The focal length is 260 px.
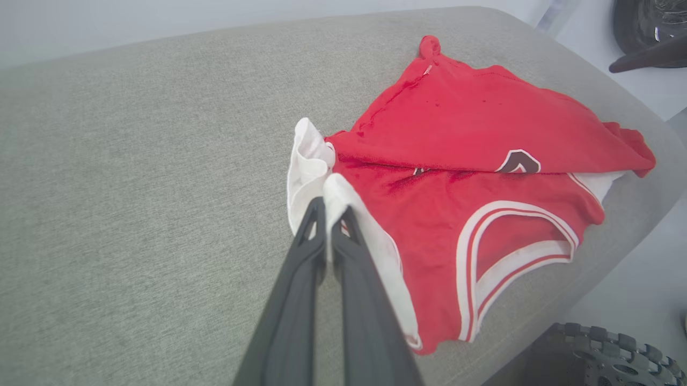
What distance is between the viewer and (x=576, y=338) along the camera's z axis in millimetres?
382

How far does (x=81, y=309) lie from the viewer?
161 millimetres

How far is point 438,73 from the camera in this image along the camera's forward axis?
33.3 cm

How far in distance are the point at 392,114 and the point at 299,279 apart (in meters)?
0.25

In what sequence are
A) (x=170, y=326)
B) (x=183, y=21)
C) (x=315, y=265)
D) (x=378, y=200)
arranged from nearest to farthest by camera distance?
(x=315, y=265), (x=170, y=326), (x=378, y=200), (x=183, y=21)

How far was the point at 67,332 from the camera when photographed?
0.15m

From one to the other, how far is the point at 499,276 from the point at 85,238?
31.9 cm

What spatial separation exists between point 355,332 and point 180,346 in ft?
0.53

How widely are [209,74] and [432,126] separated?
258mm

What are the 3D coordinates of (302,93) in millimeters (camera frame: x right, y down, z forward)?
(-45, -103, 293)

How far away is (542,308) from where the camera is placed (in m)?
0.21

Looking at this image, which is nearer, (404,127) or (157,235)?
(157,235)

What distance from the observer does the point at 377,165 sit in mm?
237

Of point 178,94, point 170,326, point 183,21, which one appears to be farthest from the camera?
point 183,21

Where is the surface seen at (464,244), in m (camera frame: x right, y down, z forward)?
(0.101, 0.049, 0.215)

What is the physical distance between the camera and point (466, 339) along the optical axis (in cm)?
18.2

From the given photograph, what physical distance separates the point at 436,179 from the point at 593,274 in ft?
0.59

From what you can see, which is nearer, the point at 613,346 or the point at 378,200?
the point at 378,200

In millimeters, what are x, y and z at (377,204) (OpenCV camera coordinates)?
(29, 16, 221)

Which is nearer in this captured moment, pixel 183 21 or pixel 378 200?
pixel 378 200

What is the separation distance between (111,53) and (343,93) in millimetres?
299

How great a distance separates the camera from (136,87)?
27.7cm

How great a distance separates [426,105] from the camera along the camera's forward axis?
29.9 centimetres
